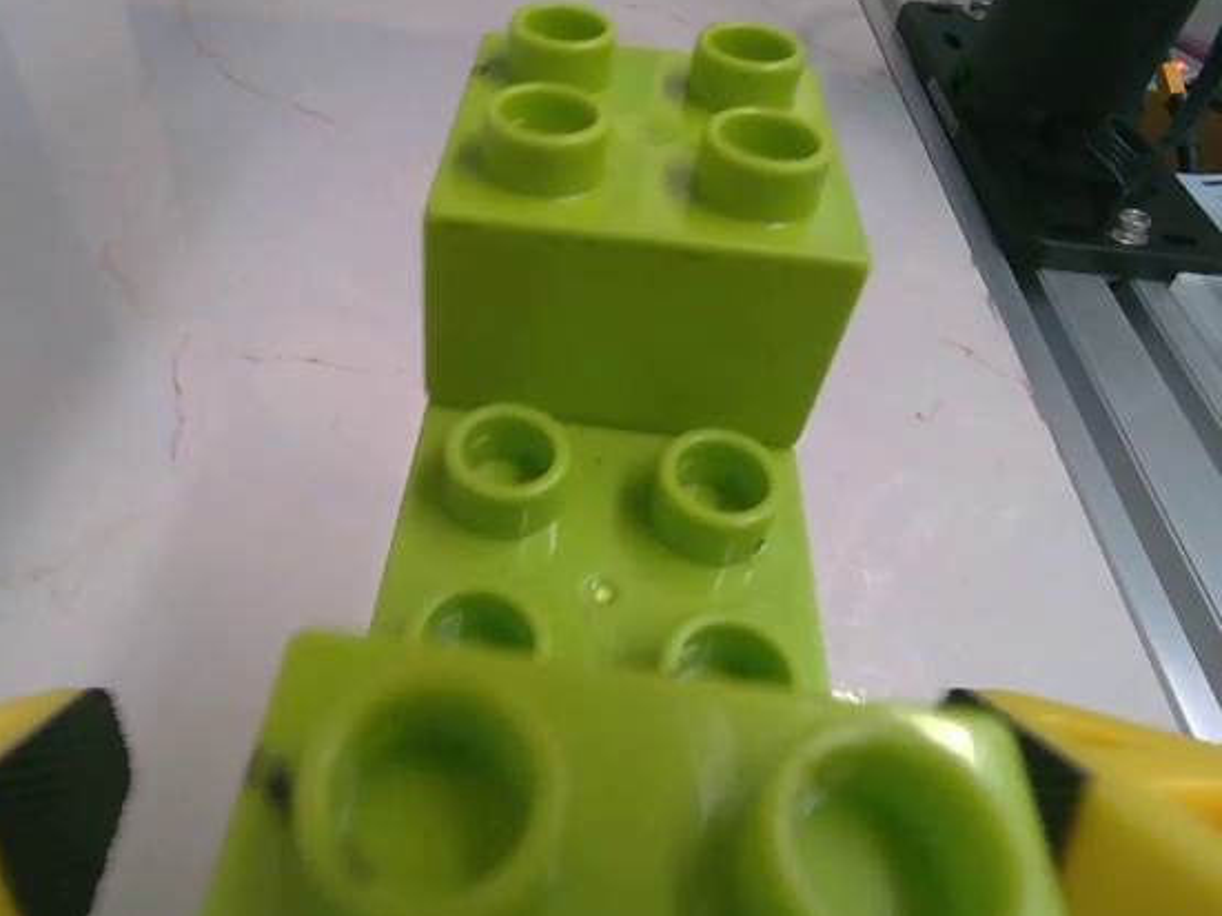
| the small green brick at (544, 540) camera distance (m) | 0.069 |
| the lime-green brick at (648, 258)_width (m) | 0.033 |
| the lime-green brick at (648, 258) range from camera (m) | 0.065 |
